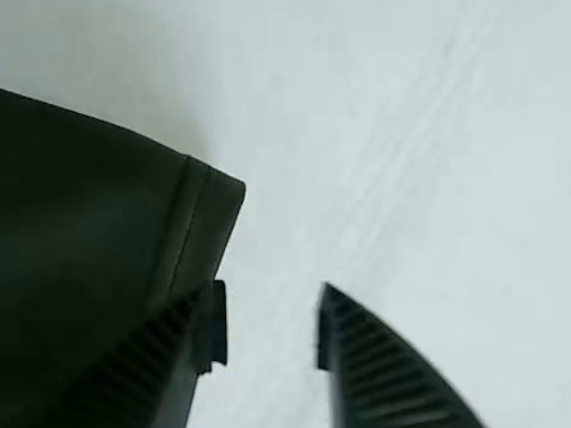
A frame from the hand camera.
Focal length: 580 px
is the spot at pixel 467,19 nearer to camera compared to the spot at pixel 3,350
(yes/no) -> no
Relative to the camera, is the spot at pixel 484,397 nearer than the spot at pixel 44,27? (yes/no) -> no
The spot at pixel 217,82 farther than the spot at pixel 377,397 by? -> 89mm
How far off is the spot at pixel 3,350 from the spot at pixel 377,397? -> 107mm
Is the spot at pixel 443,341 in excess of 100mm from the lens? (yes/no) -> yes
